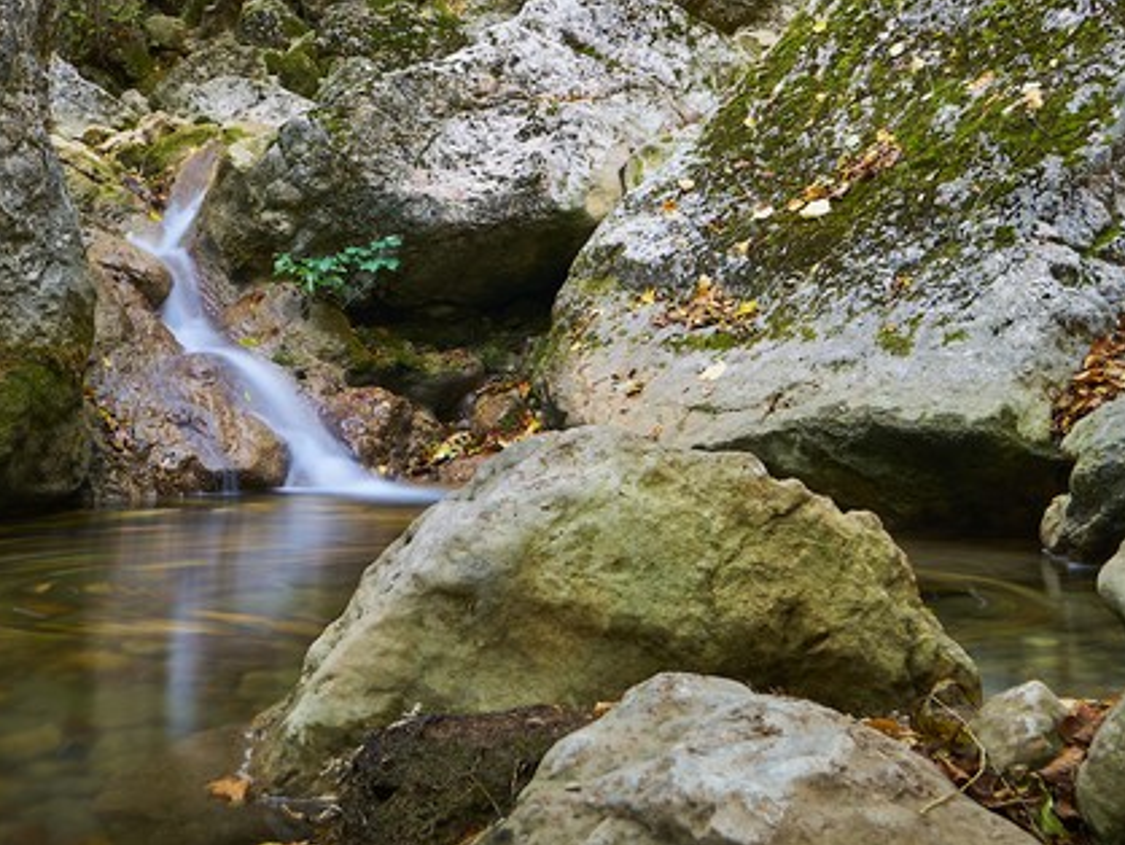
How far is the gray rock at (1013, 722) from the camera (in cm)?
251.6
